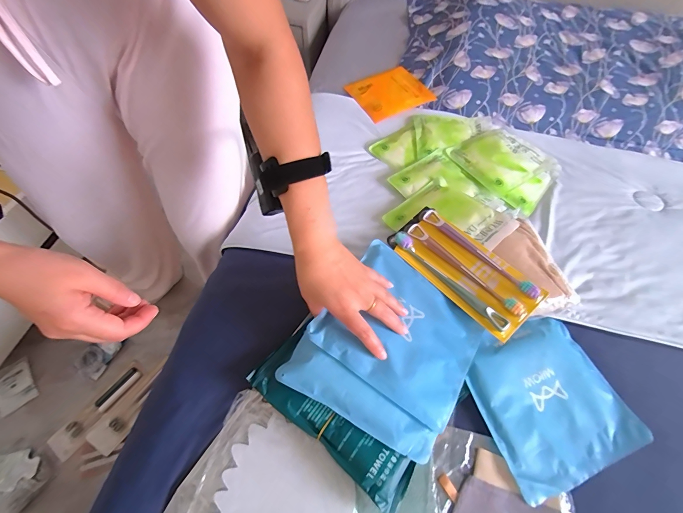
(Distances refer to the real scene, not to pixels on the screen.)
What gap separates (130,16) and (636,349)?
2.264 feet

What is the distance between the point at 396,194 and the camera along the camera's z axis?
55.4 cm

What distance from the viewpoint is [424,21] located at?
2.555ft

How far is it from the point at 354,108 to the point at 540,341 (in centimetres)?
53.2

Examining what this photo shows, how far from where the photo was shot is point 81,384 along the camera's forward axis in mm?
788

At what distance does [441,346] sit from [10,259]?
0.418 meters

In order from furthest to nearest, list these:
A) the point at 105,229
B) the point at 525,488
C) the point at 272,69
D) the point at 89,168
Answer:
the point at 105,229, the point at 89,168, the point at 525,488, the point at 272,69

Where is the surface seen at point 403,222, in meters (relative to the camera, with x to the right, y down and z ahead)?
(0.098, -0.054, 0.516)

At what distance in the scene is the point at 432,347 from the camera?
1.287 ft

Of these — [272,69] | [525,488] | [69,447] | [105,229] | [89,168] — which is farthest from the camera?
[69,447]

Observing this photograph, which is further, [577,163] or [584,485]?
[577,163]

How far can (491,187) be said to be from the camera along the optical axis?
55.3cm

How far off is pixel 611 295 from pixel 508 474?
0.948 feet

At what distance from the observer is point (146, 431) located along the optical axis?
37.8 cm

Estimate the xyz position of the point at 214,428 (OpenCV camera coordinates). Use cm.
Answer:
(-14.5, 19.6, 37.1)

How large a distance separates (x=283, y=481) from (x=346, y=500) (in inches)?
2.72

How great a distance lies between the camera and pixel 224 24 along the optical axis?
0.777 feet

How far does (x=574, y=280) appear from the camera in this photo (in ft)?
1.556

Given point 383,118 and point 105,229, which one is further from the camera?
point 383,118

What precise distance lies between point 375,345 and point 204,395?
0.711 ft

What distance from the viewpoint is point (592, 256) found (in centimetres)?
49.8

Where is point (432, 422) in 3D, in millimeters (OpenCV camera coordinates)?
(97, 177, 346)

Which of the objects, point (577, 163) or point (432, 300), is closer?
point (432, 300)
